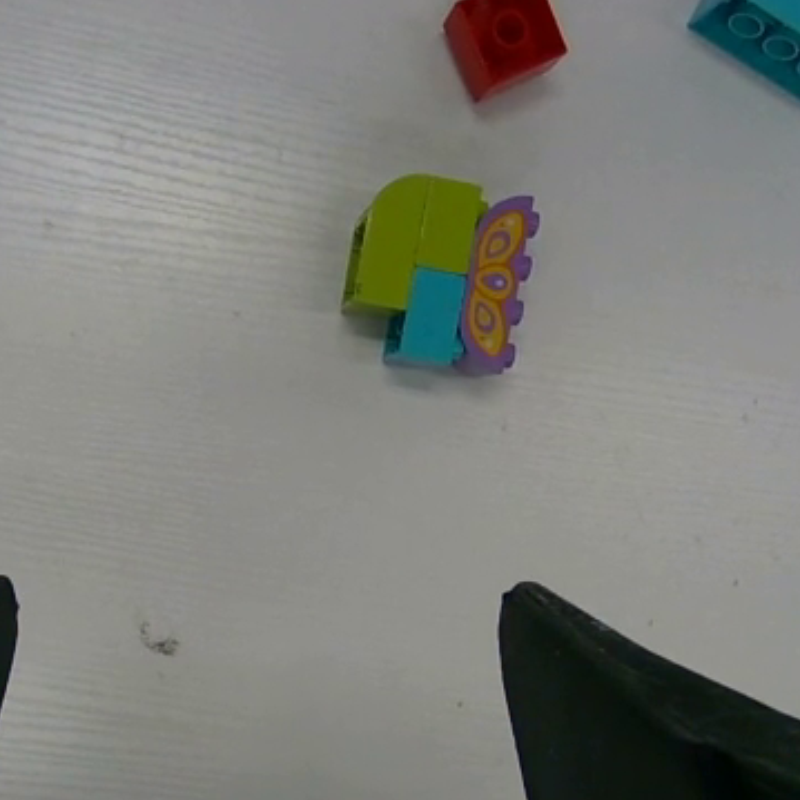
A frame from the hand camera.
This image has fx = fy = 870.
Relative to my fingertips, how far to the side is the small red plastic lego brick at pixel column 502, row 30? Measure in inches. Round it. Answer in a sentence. Lining my fingers up with the small red plastic lego brick at pixel column 502, row 30 takes a sideways move of 3 inches to the right.
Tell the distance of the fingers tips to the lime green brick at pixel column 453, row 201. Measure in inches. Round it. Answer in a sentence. The gap between the jaw tips and the lime green brick at pixel column 453, row 201 is about 8 inches.
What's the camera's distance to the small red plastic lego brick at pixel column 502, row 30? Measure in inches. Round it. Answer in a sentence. From where the picture was taken, the small red plastic lego brick at pixel column 502, row 30 is about 12 inches away.
